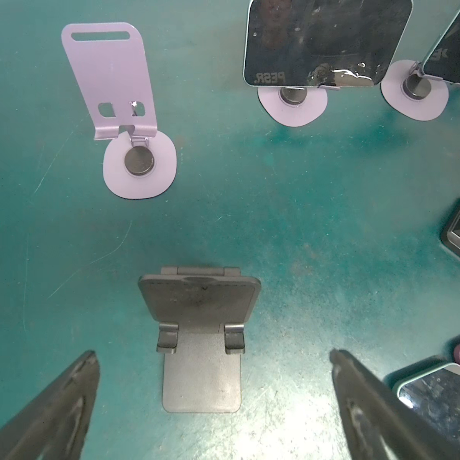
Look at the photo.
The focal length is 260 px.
From this photo, how wide is the lilac phone stand at (107, 59)?
=> 5.9cm or so.
From the camera, how far is the lilac phone stand at (107, 59)?
=> Approximately 20.1cm.
